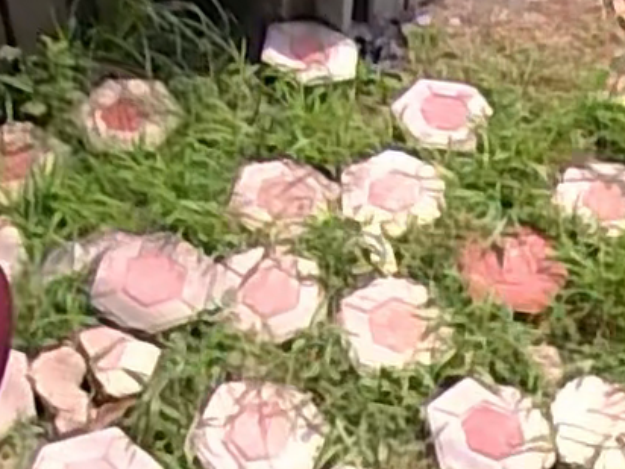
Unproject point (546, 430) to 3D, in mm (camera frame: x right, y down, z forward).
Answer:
(382, 319, 1683)

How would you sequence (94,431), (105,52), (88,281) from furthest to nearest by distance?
1. (105,52)
2. (88,281)
3. (94,431)

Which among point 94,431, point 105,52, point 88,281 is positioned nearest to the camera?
point 94,431

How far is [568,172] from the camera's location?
77.94 inches

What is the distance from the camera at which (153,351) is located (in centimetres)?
174.1

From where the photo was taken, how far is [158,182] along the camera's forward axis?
1.893 meters

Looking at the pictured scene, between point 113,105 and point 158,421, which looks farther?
point 113,105

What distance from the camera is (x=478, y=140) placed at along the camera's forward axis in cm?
199.8

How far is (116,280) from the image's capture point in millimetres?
1846

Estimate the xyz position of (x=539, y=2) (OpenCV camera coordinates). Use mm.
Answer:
(518, -531, 2365)

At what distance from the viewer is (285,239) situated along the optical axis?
6.153ft

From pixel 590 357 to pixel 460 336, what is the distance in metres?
0.226

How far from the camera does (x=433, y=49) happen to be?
2.244m

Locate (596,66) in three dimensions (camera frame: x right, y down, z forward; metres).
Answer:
(0.595, -0.353, 2.157)

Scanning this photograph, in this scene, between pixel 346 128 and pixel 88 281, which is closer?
pixel 88 281

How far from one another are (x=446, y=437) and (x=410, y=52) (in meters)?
0.922

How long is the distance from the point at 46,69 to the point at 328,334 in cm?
73.5

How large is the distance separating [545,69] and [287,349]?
2.908ft

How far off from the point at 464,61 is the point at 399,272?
1.948ft

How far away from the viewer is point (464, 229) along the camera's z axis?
186.9 centimetres

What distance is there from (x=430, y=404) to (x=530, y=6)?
1.070 metres

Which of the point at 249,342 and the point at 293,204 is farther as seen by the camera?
the point at 293,204

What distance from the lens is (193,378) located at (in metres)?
1.699
